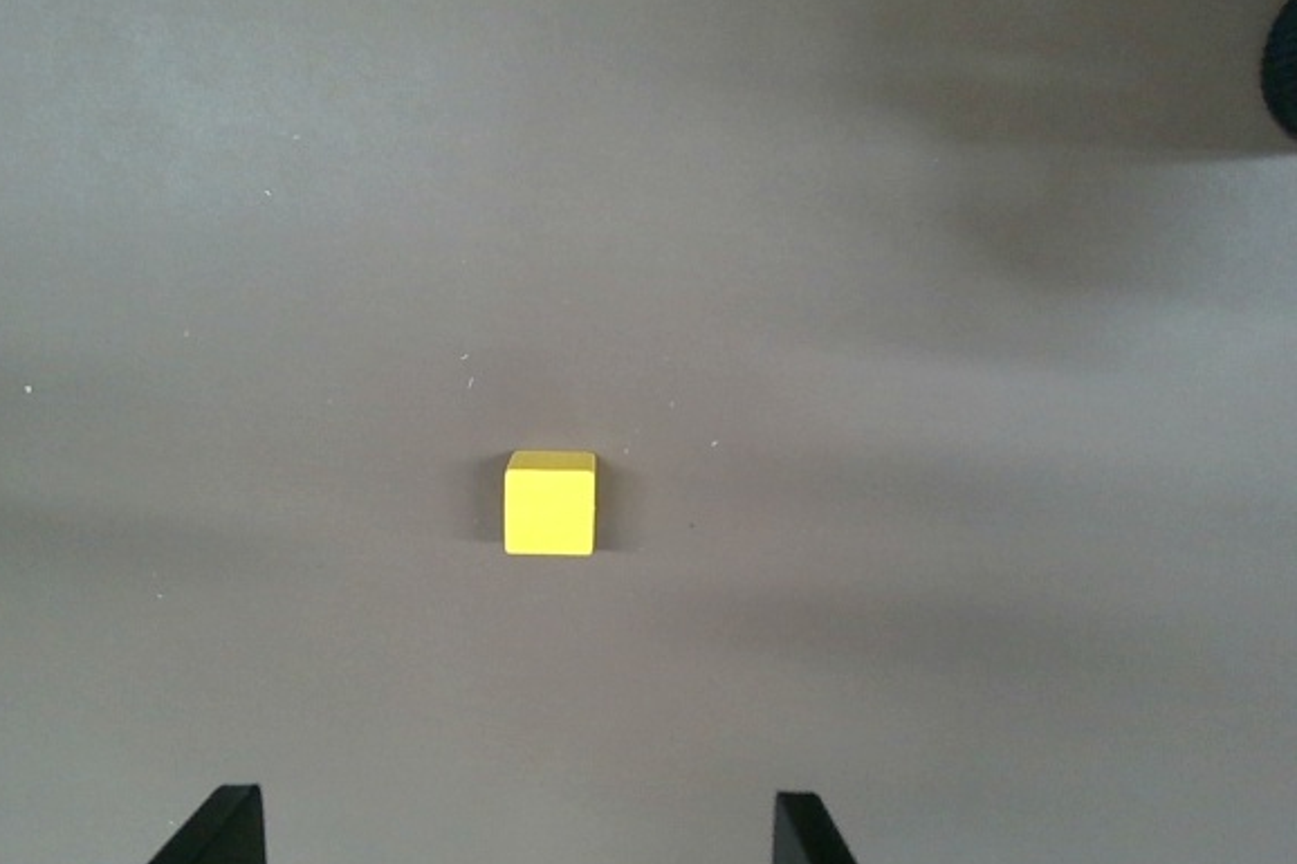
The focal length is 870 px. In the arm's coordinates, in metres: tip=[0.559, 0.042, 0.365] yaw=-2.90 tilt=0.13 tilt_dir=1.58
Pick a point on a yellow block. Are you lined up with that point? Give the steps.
Yellow block: at (546, 483)
Where the gripper would land: (578, 450)
Error right in the image: about -0.017 m
Error up in the image: about -0.010 m
Image right, in the arm's axes = (cos(yaw), sin(yaw)) = (cos(-2.90), sin(-2.90)) = (-0.971, -0.239)
Image up, in the arm's axes = (-sin(yaw), cos(yaw)) = (0.239, -0.971)
Move = error right * image right + error up * image up = -0.017 * (-0.971, -0.239) + (-0.010) * (0.239, -0.971) = (0.014, 0.014) m
Goal = tip + move = (0.559, 0.042) + (0.014, 0.014) = (0.573, 0.056) m
Distance to move = sqrt(0.014^2 + 0.014^2) = 0.01980 m
Lined up (within 0.02 m)? 0.01980 < 0.02, so yes
